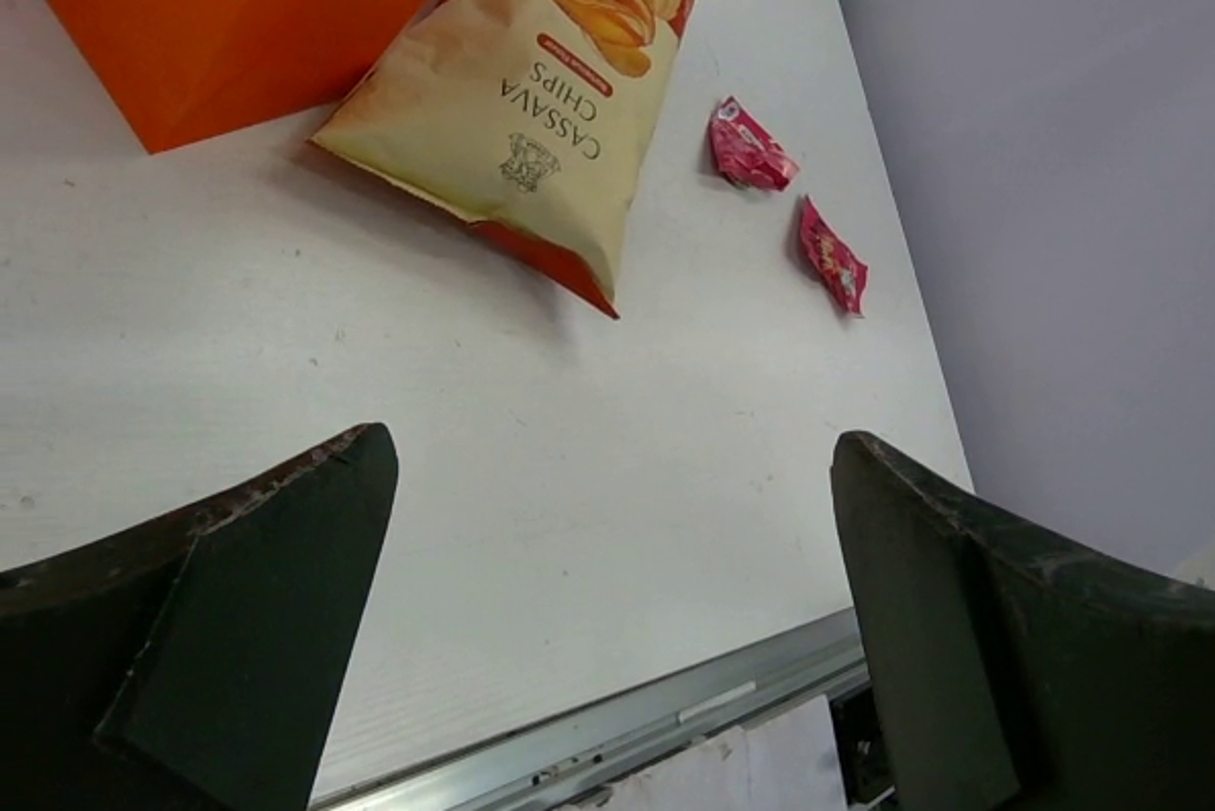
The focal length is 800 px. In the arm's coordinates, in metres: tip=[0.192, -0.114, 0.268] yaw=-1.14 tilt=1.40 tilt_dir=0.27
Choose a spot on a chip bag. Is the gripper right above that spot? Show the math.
Chip bag: at (536, 84)
Where the gripper would land: (184, 597)
Error right in the picture ~ 0.081 m
Error up in the picture ~ 0.255 m
Picture right, in the arm's axes = (cos(yaw), sin(yaw)) = (cos(-1.14), sin(-1.14)) = (0.418, -0.909)
Picture up, in the arm's axes = (-sin(yaw), cos(yaw)) = (0.909, 0.418)
Move = error right * picture right + error up * picture up = 0.081 * (0.418, -0.909) + 0.255 * (0.909, 0.418) = (0.266, 0.033) m
Target = tip + move = (0.192, -0.114) + (0.266, 0.033) = (0.458, -0.081) m
Length of the move = sqrt(0.266**2 + 0.033**2) = 0.268 m
Lined up (within 0.02 m)? 0.268 >= 0.02, so no
